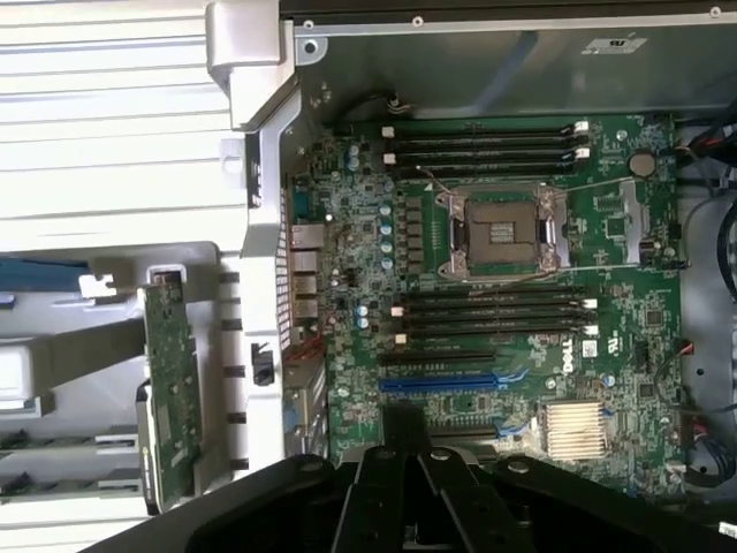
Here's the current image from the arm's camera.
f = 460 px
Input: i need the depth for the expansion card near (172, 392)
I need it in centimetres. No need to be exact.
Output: 32 cm
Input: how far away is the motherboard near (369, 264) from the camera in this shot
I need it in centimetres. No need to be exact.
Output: 36 cm
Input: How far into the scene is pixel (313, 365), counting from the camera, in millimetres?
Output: 304 mm
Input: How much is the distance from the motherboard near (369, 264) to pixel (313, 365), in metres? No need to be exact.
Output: 0.10 m
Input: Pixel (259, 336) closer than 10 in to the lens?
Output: yep
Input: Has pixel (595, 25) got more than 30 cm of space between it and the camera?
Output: nope
